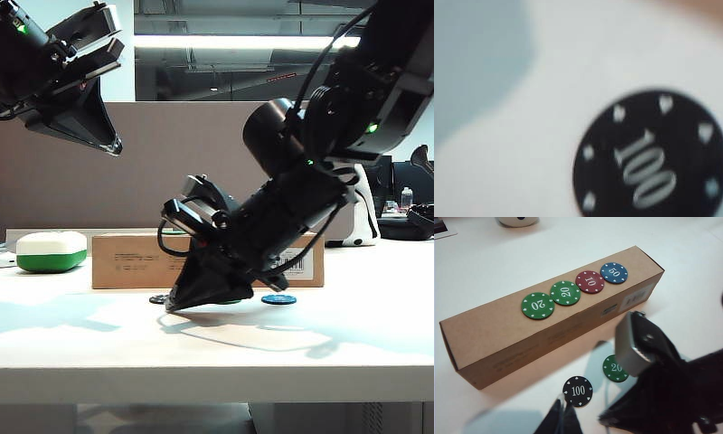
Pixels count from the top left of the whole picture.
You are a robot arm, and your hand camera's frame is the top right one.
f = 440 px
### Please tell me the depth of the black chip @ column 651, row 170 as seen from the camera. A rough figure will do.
4 inches, roughly.

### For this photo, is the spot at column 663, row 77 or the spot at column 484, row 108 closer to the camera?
I'd say the spot at column 663, row 77.

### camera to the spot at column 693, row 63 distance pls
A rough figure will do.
4 inches, roughly.

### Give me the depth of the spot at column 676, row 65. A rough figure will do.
Depth: 4 inches.

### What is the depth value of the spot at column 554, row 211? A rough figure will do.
I'd estimate 4 inches.

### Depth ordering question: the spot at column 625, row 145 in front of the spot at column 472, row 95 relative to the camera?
yes

